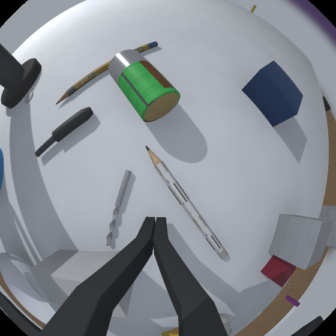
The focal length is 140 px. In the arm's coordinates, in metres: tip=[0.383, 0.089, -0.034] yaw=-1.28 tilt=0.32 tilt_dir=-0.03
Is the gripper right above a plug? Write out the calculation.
Plug: at (66, 128)
Going straight down, the gripper lands at: (156, 223)
Error right in the image ≈ -0.078 m
Error up in the image ≈ 0.074 m
Image right, in the arm's axes = (cos(yaw), sin(yaw)) = (cos(-1.28), sin(-1.28)) = (0.287, -0.958)
Image up, in the arm's axes = (-sin(yaw), cos(yaw)) = (0.958, 0.287)
Move = error right × image right + error up × image up = -0.078 × (0.287, -0.958) + 0.074 × (0.958, 0.287) = (0.049, 0.096) m
Target = tip + move = (0.383, 0.089) + (0.049, 0.096) = (0.432, 0.185) m
Length of the move = √(0.049² + 0.096²) = 0.108 m
Lined up (within 0.02 m)? 0.108 ≥ 0.02, so no
